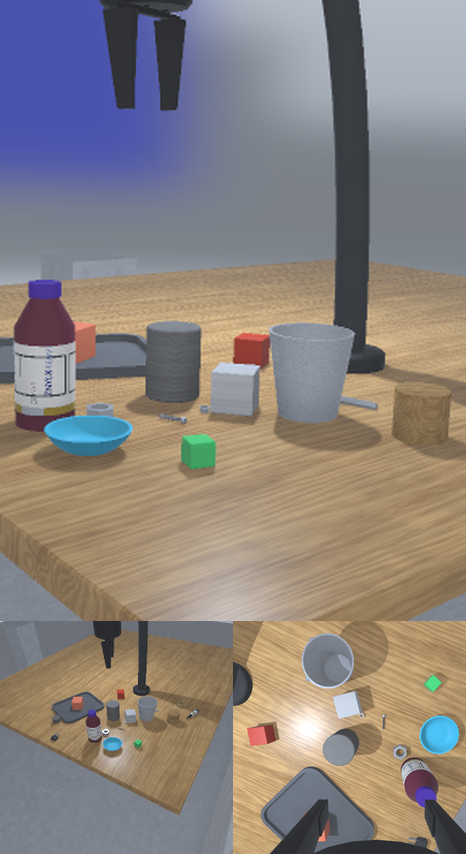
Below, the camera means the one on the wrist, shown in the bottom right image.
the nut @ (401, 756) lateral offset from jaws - Right by 2.1in.
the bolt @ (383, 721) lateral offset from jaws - Right by 0.6in.
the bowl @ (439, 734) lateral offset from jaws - Right by 5.0in.
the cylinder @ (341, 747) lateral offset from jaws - Left by 2.4in.
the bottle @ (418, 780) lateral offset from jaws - Right by 2.7in.
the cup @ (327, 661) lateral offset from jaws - Left by 3.7in.
